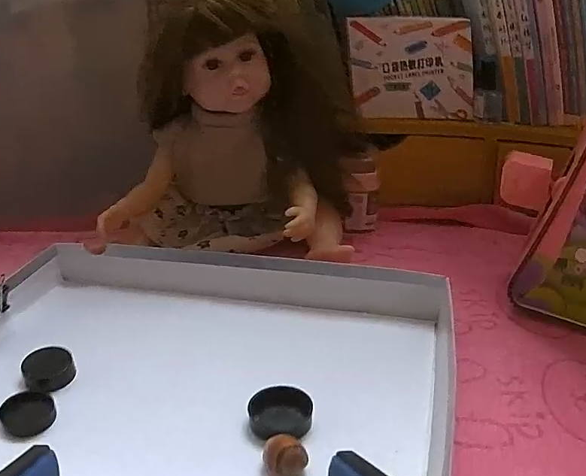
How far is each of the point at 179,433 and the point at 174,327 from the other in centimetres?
10.2

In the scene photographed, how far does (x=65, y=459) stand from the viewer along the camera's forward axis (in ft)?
0.834

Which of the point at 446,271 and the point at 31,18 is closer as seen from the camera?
the point at 446,271

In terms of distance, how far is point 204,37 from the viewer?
1.316 ft

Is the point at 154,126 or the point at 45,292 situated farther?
the point at 154,126

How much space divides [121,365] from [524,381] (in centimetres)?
24.9

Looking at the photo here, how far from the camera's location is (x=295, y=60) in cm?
43.8

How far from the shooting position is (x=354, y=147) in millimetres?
474

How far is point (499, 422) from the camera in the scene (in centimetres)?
28.1

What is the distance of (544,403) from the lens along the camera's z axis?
294 mm

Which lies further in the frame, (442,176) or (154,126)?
(442,176)

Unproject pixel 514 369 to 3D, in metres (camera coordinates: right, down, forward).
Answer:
(0.140, 0.076, 0.323)

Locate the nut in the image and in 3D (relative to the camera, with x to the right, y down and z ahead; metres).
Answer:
(285, 457), at (-0.002, 0.099, 0.242)

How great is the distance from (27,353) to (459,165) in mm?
411

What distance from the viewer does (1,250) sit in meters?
0.508

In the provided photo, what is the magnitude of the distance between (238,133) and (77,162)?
7.61 inches

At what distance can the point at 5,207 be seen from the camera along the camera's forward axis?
21.27 inches

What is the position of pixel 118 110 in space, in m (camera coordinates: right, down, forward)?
(-0.167, -0.130, 0.526)
